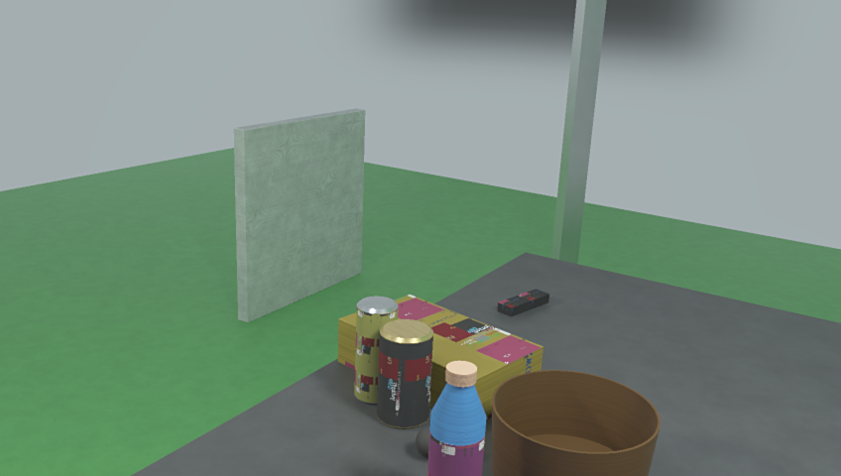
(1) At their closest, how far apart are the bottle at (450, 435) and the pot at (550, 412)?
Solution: ~41 millimeters
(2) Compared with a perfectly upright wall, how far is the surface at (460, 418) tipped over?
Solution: ~23°
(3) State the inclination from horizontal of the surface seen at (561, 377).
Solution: ~86°
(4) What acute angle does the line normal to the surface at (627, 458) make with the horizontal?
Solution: ~4°
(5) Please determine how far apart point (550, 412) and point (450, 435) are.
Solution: ~251 millimeters
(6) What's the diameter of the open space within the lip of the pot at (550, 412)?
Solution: ~178 millimeters
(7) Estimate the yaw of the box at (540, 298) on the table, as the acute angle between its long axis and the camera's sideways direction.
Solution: ~44°
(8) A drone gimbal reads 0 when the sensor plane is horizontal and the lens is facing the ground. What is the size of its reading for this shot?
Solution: ~73°
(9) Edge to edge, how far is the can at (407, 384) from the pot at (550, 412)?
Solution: ~96 millimeters
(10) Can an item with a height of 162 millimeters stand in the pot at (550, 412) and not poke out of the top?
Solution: nope
